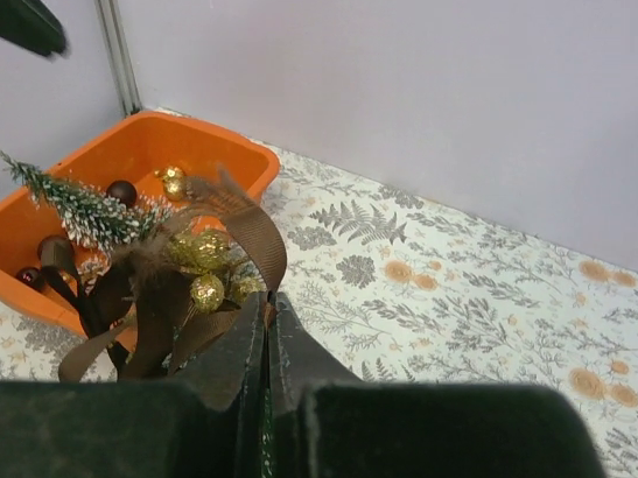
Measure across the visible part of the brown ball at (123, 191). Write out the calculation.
Real size ≈ 4.6 cm
Edge pixels: (111, 184), (137, 199)
Size in pixels = √((137 - 111)² + (199 - 184)²) = 30 px
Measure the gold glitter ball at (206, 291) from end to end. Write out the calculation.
Real size ≈ 1.4 cm
Edge pixels: (202, 275), (213, 311)
Size in pixels = √((213 - 202)² + (311 - 275)²) = 38 px
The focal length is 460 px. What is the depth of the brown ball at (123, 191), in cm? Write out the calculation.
Distance from the camera = focal length × real size / size in pixels = 460 × 4.6 / 30 = 70.5 cm
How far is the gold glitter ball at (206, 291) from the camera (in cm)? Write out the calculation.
Distance from the camera = focal length × real size / size in pixels = 460 × 1.4 / 38 = 16.9 cm
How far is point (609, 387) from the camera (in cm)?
54.1
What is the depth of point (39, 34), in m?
0.140
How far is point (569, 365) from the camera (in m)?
0.560
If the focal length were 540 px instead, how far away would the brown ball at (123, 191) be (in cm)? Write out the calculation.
Distance from the camera = focal length × real size / size in pixels = 540 × 4.6 / 30 = 82.8 cm
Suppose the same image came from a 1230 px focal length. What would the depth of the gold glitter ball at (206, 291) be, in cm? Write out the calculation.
Distance from the camera = focal length × real size / size in pixels = 1230 × 1.4 / 38 = 45.3 cm
